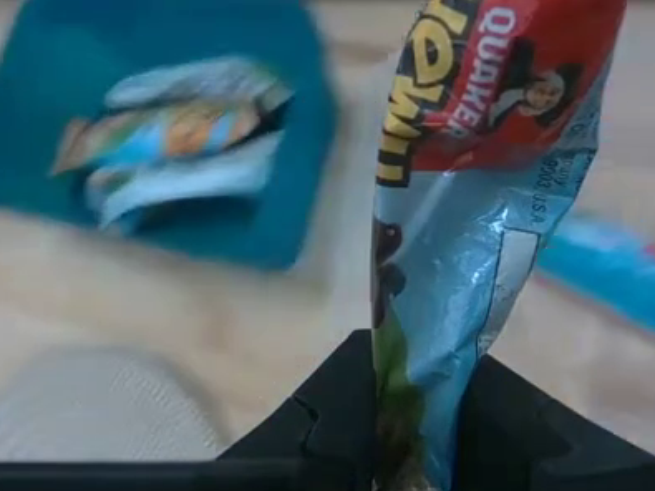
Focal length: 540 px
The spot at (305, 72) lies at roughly 289 millimeters from the camera.
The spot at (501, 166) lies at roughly 68 millimeters from the camera.
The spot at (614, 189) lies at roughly 245 millimeters from the camera.
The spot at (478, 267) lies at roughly 70 millimeters from the camera.
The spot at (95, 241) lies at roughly 338 millimeters from the camera.
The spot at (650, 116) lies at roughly 248 millimeters from the camera.
